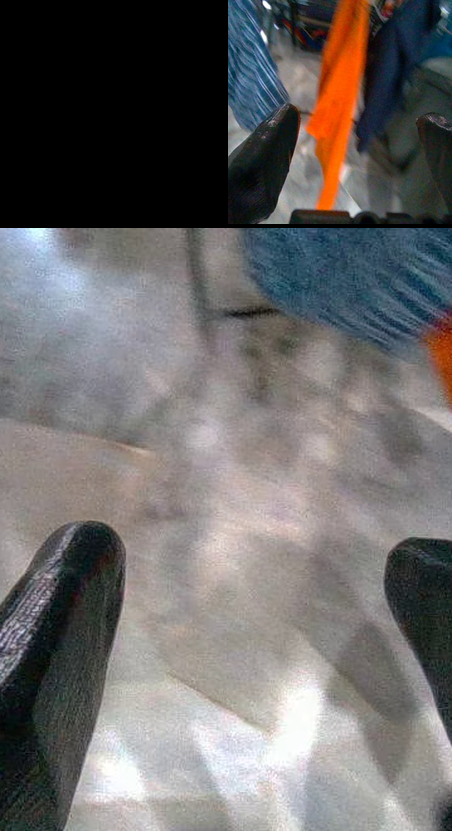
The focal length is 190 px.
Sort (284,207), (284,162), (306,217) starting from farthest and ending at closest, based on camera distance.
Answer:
1. (284,207)
2. (284,162)
3. (306,217)

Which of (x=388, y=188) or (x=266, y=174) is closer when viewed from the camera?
(x=266, y=174)

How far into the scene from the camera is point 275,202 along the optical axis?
0.249ft

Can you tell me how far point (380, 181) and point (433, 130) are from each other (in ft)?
2.81

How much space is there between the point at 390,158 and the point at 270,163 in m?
0.98

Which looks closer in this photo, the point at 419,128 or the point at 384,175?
the point at 419,128

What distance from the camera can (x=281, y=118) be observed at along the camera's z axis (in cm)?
8.1

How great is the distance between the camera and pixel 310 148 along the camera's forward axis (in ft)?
3.04

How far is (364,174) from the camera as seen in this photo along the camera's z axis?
884 mm

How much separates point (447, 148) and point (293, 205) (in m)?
0.77

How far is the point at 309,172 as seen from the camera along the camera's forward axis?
0.84 metres

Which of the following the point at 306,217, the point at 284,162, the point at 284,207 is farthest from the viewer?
the point at 284,207

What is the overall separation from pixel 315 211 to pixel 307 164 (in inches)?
33.38

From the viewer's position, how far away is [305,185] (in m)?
0.80

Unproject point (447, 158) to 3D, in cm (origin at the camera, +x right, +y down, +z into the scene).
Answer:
(4.5, 1.9, 7.8)

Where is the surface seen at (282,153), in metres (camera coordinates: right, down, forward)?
(-0.024, 0.018, 0.080)

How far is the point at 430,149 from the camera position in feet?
0.30

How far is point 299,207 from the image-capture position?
729 millimetres

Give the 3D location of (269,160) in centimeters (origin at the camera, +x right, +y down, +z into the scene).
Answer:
(-2.5, 1.7, 6.8)

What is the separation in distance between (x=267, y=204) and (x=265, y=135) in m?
0.03

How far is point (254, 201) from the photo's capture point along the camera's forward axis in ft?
0.21

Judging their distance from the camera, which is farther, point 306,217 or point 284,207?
point 284,207
